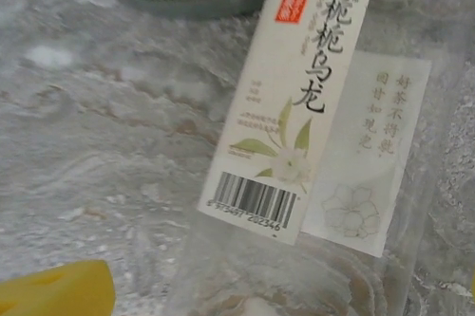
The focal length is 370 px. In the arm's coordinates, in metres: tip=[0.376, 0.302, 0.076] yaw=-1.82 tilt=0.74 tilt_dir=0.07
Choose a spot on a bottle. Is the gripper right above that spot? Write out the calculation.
Bottle: pixel (255, 298)
Where the gripper would land: (331, 258)
Offset right in the picture ≈ -0.032 m
Offset up in the picture ≈ -0.016 m
Picture right, in the arm's axes = (cos(yaw), sin(yaw)) = (cos(-1.82), sin(-1.82)) = (-0.247, -0.969)
Picture up, in the arm's axes = (-sin(yaw), cos(yaw)) = (0.969, -0.247)
Move = offset right × picture right + offset up × picture up = -0.032 × (-0.247, -0.969) + (-0.016) × (0.969, -0.247) = (-0.008, 0.035) m
New position = tip + move = (0.376, 0.302) + (-0.008, 0.035) = (0.368, 0.337) m
Length of the move = √((-0.008)² + 0.035²) = 0.036 m
Lined up (within 0.02 m)? 0.036 ≥ 0.02, so no
